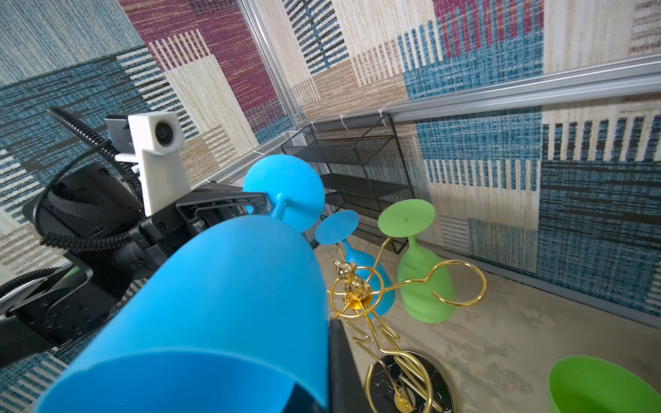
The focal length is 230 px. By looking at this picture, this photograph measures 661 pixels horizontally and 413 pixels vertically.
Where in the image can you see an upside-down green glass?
(422, 286)

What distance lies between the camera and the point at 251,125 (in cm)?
73.9

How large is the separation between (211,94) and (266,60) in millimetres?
204

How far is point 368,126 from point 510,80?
26.7cm

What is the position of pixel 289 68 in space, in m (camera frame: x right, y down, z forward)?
(-0.114, -0.386, 0.708)

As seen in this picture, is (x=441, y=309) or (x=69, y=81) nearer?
(x=441, y=309)

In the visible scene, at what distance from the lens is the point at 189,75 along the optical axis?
2.037 ft

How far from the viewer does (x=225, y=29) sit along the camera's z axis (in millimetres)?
656

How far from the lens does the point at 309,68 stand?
0.65m

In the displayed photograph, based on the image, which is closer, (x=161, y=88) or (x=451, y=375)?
(x=451, y=375)

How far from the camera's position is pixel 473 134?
1.462 feet

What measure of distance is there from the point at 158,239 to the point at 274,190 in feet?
0.34

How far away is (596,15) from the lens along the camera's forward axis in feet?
0.89

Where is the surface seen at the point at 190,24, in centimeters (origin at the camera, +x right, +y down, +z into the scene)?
(-35.5, -43.7, 60.7)

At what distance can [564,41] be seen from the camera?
0.981ft

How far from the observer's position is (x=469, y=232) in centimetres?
57.5

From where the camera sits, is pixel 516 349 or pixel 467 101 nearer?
pixel 467 101

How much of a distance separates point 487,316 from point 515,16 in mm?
481
